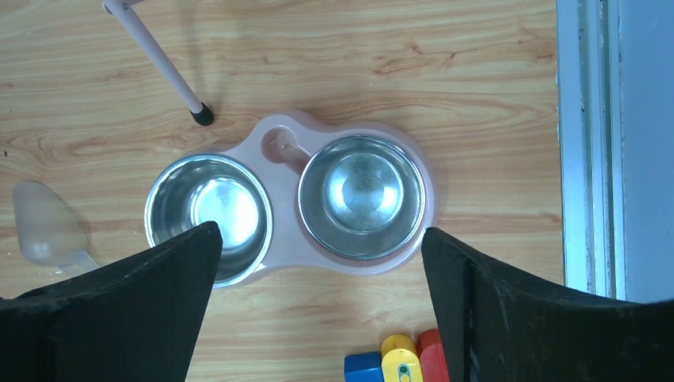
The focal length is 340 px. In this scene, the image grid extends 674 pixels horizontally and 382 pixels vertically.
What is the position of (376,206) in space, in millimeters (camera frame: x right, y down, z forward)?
(44, 18, 349)

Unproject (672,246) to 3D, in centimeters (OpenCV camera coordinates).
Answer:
(31.3, 5.3, 31.3)

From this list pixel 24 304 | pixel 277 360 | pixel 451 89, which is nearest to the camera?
pixel 24 304

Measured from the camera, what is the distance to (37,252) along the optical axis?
400 millimetres

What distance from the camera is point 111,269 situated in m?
0.096

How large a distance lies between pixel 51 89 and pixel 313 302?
40.1 centimetres

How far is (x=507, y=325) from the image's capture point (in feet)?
0.244

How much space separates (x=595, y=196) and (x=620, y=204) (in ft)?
0.083

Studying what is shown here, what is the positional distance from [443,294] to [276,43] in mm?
335

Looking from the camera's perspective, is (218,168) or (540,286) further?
(218,168)

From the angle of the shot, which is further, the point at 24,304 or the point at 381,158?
the point at 381,158

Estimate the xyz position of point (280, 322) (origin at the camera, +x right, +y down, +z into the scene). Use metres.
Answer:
(-0.060, 0.152, 0.386)

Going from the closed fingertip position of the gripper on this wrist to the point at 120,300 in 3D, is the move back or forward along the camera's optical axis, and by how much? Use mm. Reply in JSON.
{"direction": "back", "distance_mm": 69}

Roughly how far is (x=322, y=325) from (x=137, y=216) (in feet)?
0.823

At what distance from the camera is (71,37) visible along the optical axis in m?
0.398

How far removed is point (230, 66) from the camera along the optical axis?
0.378 metres

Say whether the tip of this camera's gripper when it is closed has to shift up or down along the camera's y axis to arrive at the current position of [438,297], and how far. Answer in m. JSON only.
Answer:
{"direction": "down", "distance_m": 0.022}

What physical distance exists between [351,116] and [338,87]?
0.113ft

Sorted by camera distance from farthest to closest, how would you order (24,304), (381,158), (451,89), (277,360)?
(277,360), (451,89), (381,158), (24,304)

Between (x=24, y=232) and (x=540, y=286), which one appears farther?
(x=24, y=232)

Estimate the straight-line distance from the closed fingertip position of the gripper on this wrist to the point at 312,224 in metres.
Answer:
0.185

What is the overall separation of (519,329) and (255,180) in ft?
0.918

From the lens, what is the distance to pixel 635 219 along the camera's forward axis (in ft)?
1.114

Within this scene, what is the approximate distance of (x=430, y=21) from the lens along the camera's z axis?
352 mm

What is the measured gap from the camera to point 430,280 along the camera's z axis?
135 millimetres

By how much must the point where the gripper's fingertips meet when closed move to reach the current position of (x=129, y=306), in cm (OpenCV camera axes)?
(-4.5, 1.1, -6.5)

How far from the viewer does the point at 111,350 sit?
0.077 meters
